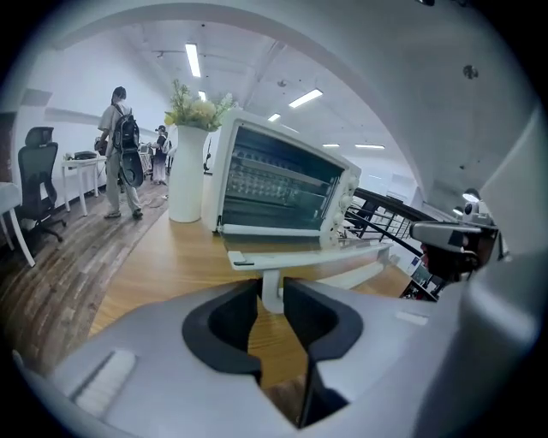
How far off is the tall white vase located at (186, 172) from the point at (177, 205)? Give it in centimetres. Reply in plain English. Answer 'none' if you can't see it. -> I get 9.1 cm.
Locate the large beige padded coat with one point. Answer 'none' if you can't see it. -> none
